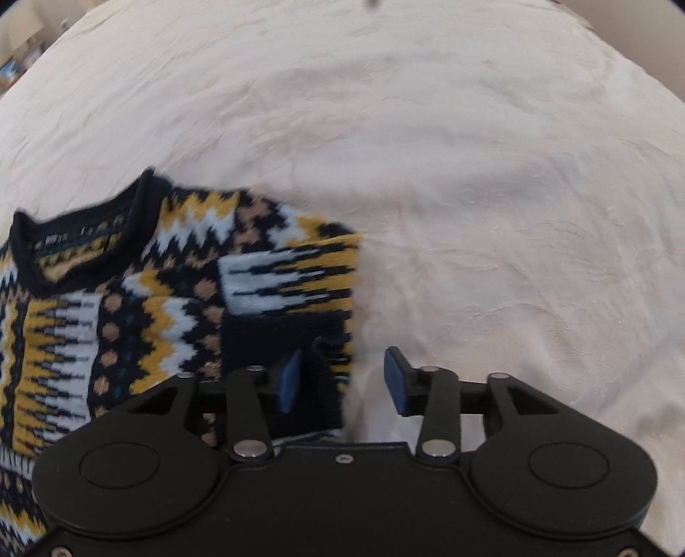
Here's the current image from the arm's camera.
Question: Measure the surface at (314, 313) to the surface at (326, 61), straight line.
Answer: 23.0 cm.

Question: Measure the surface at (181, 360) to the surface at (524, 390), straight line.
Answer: 15.1 cm.

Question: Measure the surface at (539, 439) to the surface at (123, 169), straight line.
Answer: 31.4 cm.

